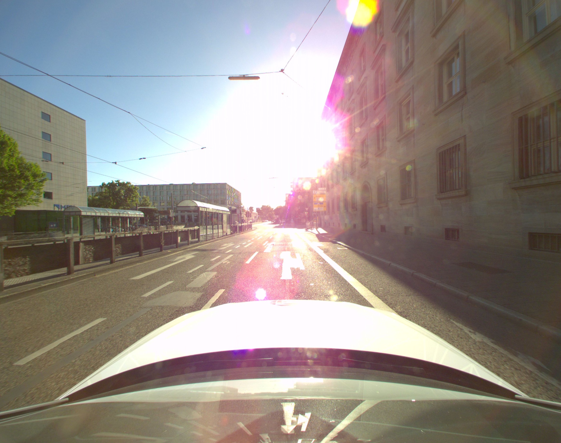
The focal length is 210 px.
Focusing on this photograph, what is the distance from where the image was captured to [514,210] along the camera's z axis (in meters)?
6.85

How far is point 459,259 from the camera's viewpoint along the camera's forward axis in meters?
6.73

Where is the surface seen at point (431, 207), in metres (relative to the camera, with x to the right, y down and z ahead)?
(7.53, -0.64, 10.76)

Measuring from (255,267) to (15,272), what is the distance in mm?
5552

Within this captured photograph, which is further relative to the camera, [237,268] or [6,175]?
[6,175]

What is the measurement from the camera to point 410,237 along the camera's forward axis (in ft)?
41.6

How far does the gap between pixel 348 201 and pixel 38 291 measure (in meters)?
24.5

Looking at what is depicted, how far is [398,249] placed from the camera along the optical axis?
9418mm

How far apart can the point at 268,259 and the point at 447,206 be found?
8.57 m

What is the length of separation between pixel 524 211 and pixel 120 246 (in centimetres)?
1370

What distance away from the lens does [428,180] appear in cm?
1092

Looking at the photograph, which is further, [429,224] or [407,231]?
[407,231]

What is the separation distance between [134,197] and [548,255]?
9099cm

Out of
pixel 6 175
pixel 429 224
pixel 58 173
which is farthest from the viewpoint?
pixel 58 173

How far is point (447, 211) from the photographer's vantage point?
9.67 meters

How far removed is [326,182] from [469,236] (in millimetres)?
30282

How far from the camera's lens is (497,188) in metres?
7.40

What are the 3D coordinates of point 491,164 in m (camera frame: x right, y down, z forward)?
(7.50, -1.99, 7.61)

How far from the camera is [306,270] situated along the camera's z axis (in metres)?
6.43

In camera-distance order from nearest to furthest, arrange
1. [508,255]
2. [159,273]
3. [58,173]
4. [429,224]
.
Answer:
[159,273], [508,255], [429,224], [58,173]

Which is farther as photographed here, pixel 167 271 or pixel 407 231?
pixel 407 231

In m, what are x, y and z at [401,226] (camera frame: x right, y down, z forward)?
(7.59, 0.37, 13.65)

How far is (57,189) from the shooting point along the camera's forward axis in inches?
1470
